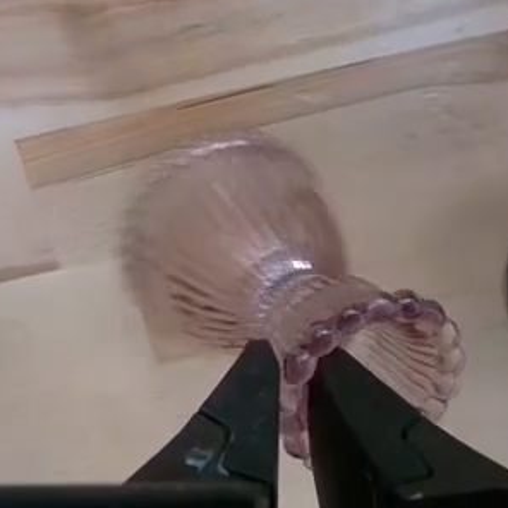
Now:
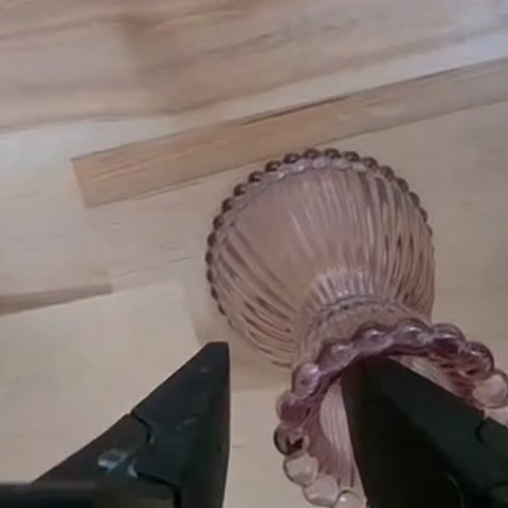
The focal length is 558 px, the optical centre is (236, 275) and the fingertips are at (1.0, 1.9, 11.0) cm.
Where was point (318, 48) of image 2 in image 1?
[248, 39]
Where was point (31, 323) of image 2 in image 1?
out of view
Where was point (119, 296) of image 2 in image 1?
[63, 272]
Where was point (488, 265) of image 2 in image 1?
[402, 239]
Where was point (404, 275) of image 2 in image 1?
[325, 249]
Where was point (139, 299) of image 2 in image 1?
[84, 275]
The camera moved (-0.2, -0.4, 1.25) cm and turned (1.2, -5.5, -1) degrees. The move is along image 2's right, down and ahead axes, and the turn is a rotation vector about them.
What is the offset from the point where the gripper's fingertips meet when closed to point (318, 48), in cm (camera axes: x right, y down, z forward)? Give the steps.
In image 1: (248, 39)
Lens distortion: small, but the parallax is too slight for a reliable depth
Depth ~ 15.1 cm
Right of the camera = (x - centre x) * depth / focal length = (318 - 236) * 15.1 / 558 = 2.2 cm
Down from the camera = (y - centre y) * depth / focal length = (48 - 275) * 15.1 / 558 = -6.1 cm
Offset = (right, down, depth) - fingertips = (2.2, -6.1, 15.1) - (1.0, 1.9, 11.0) = (1.2, -8.0, 4.1) cm
Would closing now pinch that exact spot? no
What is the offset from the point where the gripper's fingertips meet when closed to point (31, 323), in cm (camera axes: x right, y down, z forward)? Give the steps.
In image 1: out of view, so can't triangulate
Depth ~ 17.4 cm
Right of the camera = (x - centre x) * depth / focal length = (31 - 236) * 17.4 / 558 = -6.4 cm
Down from the camera = (y - centre y) * depth / focal length = (323 - 275) * 17.4 / 558 = 1.5 cm
Offset = (right, down, depth) - fingertips = (-6.4, 1.5, 17.4) - (1.0, 1.9, 11.0) = (-7.4, -0.4, 6.4) cm
Would closing now pinch that exact spot? no
